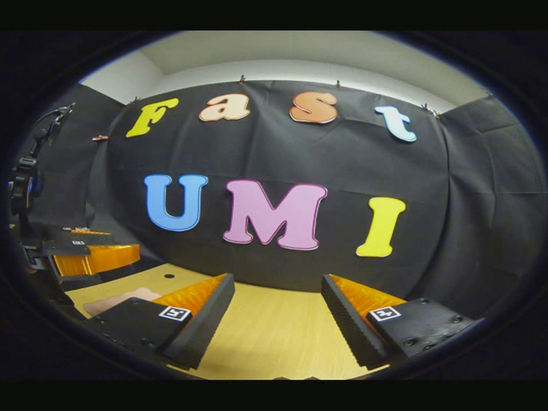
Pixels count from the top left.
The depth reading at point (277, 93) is 60.8 cm.
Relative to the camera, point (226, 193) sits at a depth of 65.3 cm.
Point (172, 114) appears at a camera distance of 60.1 cm.
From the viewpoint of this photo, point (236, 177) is 64.1 cm away.
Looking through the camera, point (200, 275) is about 78.0 cm away.
